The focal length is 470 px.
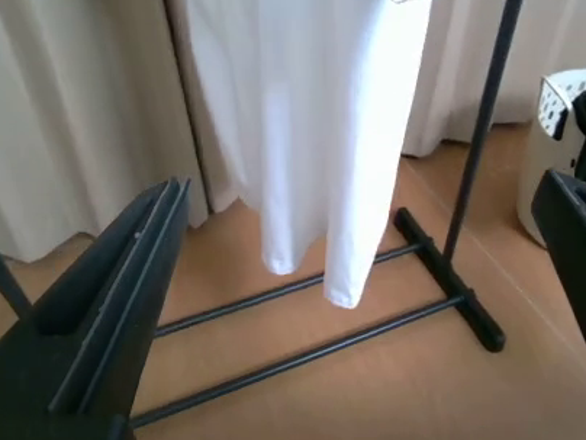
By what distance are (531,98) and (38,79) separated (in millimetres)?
1261

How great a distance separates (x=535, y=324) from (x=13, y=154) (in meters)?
1.087

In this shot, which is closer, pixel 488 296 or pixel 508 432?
pixel 508 432

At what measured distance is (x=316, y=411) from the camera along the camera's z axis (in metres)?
0.837

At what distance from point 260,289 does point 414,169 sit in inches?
22.67

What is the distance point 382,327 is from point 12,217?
31.35 inches

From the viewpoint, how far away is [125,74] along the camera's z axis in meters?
0.914

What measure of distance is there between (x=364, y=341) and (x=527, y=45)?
89.5 cm

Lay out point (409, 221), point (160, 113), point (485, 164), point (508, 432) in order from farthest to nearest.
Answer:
point (485, 164) → point (409, 221) → point (160, 113) → point (508, 432)

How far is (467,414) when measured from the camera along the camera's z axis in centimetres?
80.8

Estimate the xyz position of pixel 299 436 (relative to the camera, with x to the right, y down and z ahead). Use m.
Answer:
(0.012, 0.365, 0.807)

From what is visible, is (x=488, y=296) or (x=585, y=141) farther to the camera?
(x=488, y=296)

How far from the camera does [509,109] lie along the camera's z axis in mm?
1356

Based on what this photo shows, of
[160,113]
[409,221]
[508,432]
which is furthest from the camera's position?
[409,221]

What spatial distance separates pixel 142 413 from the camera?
853 mm

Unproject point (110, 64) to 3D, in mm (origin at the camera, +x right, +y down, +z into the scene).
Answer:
(-338, -290, 902)

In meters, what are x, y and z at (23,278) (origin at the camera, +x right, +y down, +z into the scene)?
(-0.595, 0.129, 1.095)

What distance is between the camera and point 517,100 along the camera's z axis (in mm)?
1339

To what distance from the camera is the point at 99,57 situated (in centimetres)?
88.2

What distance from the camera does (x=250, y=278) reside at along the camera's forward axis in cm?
106.5

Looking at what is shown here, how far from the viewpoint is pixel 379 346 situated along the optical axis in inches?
36.26

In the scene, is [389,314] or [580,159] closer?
[580,159]

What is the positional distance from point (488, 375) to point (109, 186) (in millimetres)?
844
